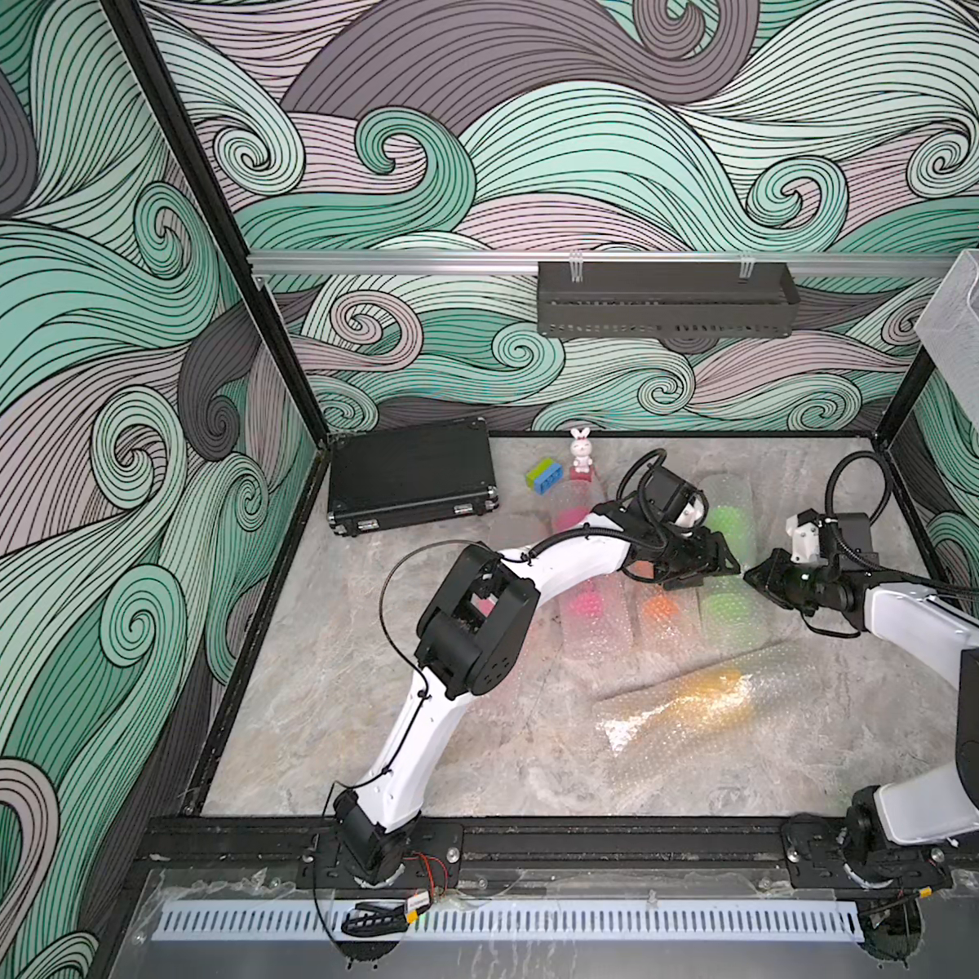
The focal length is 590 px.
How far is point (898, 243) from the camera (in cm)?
96.7
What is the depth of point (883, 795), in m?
0.644
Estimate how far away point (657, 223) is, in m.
0.943
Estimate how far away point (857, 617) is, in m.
0.674
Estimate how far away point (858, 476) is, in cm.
118.0
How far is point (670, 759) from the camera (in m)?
0.789
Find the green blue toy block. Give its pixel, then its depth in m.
(542, 477), 1.148 m
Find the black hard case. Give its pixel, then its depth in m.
(446, 465), 1.219 m
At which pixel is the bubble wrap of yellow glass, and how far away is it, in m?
(769, 706), 0.802 m
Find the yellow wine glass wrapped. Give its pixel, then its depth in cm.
(718, 696), 79.5 cm
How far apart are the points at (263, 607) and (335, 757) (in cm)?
34.3
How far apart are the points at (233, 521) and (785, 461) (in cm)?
101.1
